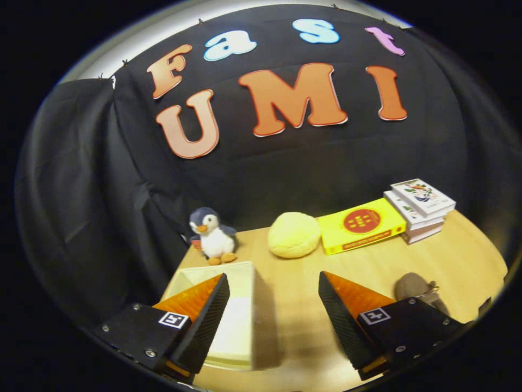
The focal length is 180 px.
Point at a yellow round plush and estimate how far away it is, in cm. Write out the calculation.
Pixel: (296, 230)
Opposite edges: (268, 234), (320, 234)
Span in the image = 320 - 268 = 52 px
Physical span ~ 15.4 cm
Distance from the camera = focal length * physical span / span in the image = 180 * 15.4 / 52 = 53.3 cm
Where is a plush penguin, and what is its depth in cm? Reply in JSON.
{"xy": [216, 234], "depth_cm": 56.4}
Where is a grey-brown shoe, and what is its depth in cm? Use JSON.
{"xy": [411, 286], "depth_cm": 24.8}
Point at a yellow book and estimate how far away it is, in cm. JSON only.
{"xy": [370, 222], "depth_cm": 50.2}
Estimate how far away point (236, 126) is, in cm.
62.5
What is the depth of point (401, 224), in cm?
43.1
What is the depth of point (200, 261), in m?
0.627
